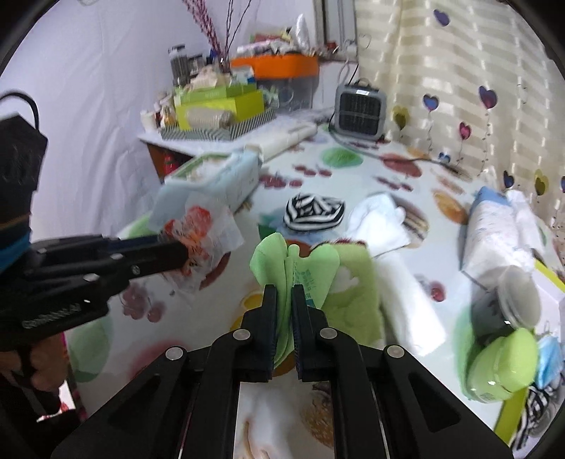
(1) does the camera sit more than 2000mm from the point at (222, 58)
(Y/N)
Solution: N.
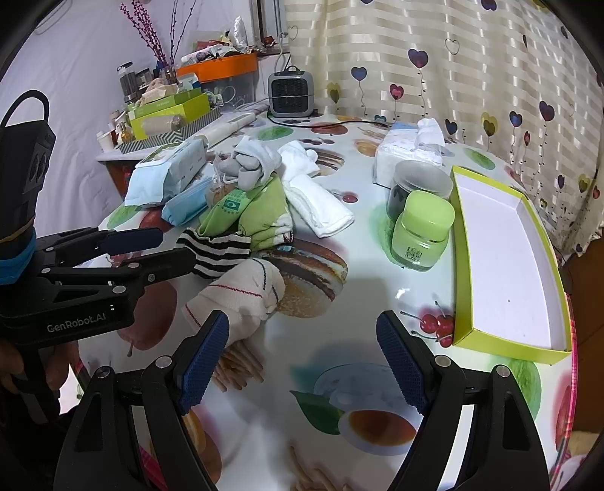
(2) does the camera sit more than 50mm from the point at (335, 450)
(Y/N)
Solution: Y.
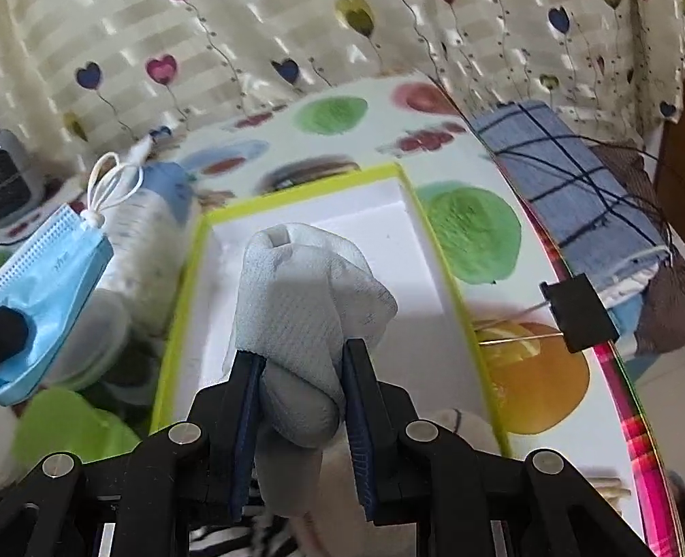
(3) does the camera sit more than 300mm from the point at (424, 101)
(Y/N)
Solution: Y.
